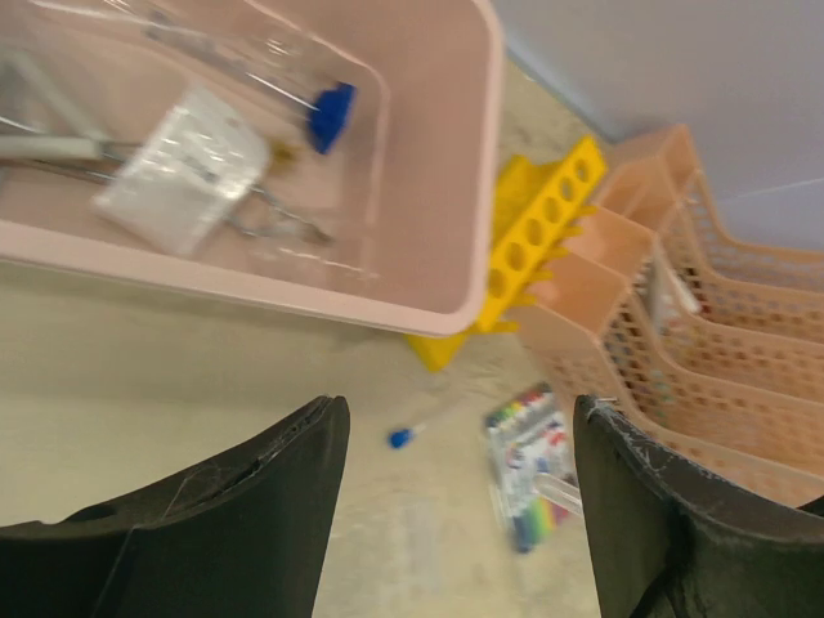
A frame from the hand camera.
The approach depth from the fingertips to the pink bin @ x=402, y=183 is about 22.4 cm.
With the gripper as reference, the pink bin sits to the left.
